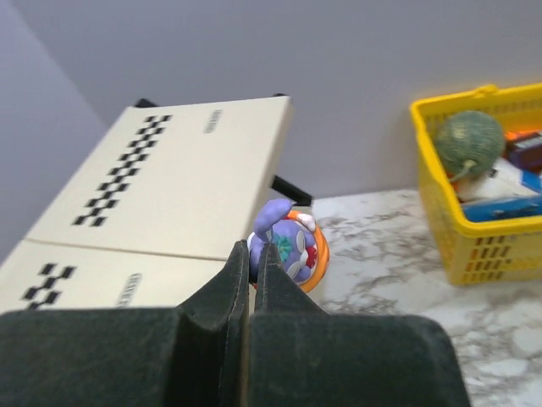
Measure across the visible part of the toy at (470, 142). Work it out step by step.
Real size: about 11.7 cm
Edges: (456, 114), (484, 171)
Size in the image = sqrt((484 - 456)^2 + (171 - 114)^2) = 64 px
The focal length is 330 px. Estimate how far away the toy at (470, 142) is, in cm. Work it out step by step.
Depth = focal length * real size / size in the image = 330 * 11.7 / 64 = 60.3 cm
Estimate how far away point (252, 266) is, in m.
0.115
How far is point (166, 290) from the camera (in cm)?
26.8
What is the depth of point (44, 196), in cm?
53.9
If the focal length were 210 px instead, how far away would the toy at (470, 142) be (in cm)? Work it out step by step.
Depth = focal length * real size / size in the image = 210 * 11.7 / 64 = 38.4 cm
